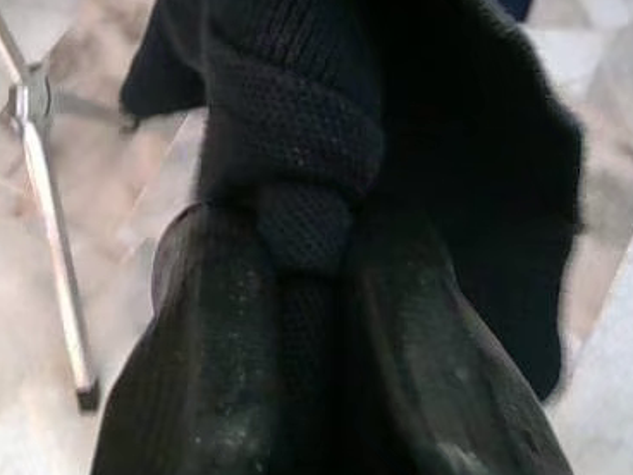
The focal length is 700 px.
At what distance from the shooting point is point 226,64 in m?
0.077

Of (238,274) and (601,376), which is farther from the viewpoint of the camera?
(601,376)

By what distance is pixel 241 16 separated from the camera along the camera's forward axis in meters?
0.075

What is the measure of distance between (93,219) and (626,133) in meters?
0.748

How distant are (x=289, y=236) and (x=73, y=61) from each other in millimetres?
1155

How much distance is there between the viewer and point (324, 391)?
73 mm

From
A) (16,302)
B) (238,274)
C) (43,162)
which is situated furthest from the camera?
(16,302)

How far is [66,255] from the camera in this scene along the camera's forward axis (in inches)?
28.92

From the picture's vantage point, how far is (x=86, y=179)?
985mm

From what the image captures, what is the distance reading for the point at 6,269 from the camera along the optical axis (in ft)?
2.973

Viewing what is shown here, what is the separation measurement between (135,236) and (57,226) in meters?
0.216

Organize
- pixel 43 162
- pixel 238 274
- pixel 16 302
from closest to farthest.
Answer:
pixel 238 274, pixel 43 162, pixel 16 302

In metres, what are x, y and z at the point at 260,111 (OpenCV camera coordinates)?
(-0.006, -0.014, 0.076)

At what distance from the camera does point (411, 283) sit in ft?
0.228

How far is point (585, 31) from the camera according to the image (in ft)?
3.628

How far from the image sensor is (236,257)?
0.235ft

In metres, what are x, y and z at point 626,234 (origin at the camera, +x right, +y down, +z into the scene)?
(0.387, -0.005, 0.918)

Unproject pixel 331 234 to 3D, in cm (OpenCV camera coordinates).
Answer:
(0.1, 0.0, 7.8)

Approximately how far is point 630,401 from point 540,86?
2.669 ft

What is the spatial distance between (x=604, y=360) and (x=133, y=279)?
0.572 metres

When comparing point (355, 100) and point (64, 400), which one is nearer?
point (355, 100)

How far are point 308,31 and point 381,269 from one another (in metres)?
0.026

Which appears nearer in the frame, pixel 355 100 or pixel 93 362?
pixel 355 100
